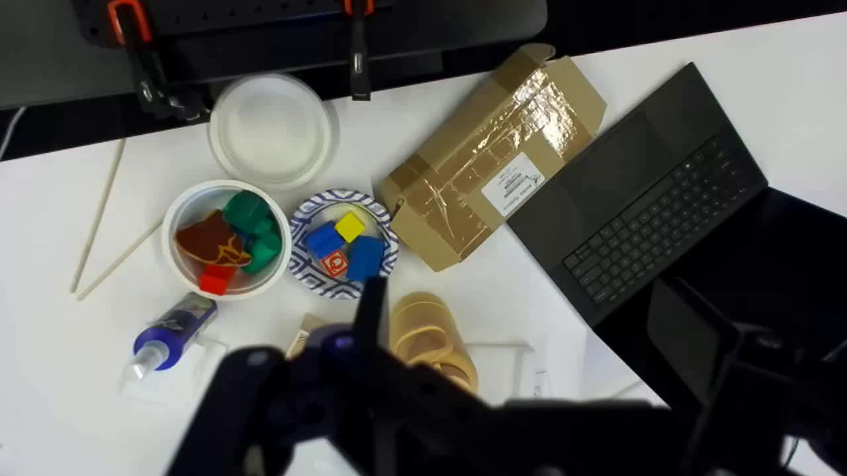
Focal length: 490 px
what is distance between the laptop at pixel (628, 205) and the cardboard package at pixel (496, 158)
Between the laptop and the cardboard package, the distance is 233 millimeters.
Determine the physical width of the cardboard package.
The estimated width of the cardboard package is 156 millimeters.
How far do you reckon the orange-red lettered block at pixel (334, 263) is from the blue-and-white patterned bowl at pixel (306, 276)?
Straight-line distance, the orange-red lettered block to the blue-and-white patterned bowl: 43 millimeters.
